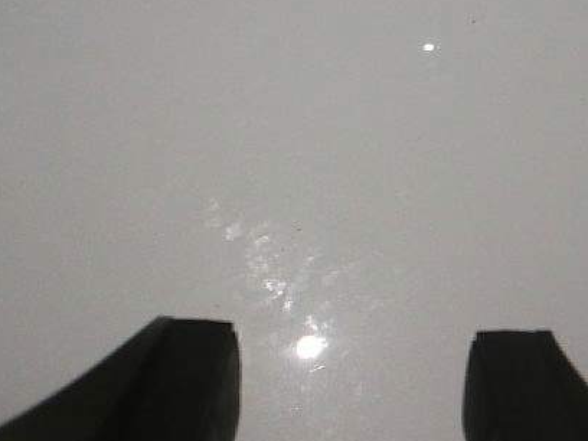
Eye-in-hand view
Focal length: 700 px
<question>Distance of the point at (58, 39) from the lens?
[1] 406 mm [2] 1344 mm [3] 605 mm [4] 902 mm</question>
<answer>[3]</answer>
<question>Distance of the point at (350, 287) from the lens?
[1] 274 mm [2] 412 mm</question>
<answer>[2]</answer>
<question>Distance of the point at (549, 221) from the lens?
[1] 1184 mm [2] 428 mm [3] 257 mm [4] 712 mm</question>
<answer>[2]</answer>
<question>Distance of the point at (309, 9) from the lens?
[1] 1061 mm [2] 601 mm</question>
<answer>[2]</answer>
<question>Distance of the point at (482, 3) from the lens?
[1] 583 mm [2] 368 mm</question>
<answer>[1]</answer>
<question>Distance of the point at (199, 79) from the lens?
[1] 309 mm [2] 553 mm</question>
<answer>[2]</answer>
